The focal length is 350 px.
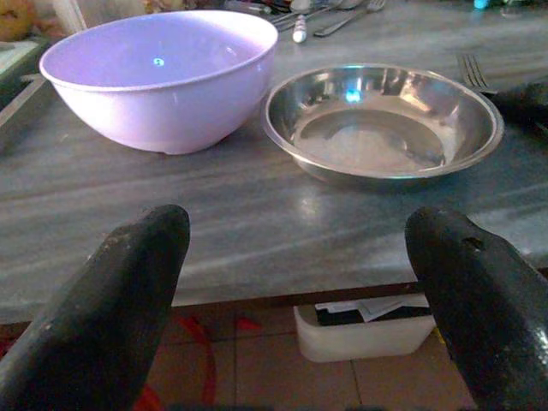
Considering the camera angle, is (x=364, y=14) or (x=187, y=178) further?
(x=364, y=14)

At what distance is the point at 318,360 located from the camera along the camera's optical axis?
0.804 meters

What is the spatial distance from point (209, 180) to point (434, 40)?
31.9 cm

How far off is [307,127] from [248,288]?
0.120 meters

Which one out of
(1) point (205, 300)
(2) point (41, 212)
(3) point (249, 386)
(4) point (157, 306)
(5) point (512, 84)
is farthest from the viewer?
(3) point (249, 386)

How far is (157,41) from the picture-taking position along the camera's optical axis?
0.867ft

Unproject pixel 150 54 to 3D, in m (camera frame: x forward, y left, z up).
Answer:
(0.262, 0.098, 0.112)

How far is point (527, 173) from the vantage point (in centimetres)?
20.1

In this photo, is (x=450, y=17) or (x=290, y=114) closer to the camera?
(x=290, y=114)

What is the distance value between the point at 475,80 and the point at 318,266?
241mm

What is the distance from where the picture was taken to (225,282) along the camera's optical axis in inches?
6.19

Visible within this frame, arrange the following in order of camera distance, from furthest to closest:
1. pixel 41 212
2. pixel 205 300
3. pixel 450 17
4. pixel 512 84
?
1. pixel 450 17
2. pixel 512 84
3. pixel 41 212
4. pixel 205 300

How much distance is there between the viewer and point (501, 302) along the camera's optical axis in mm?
61

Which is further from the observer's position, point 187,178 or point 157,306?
point 187,178

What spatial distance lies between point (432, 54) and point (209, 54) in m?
0.228

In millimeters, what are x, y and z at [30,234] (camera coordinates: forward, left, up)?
(183, 133, -18)

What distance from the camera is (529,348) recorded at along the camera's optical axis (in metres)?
0.055

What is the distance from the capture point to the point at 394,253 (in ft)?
0.538

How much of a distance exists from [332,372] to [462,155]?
737mm

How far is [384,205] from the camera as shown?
0.186 meters

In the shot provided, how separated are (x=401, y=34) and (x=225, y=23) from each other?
0.783 ft

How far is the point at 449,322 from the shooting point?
0.077 m

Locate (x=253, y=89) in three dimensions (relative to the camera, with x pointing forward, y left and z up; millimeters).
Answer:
(202, 15, 65)
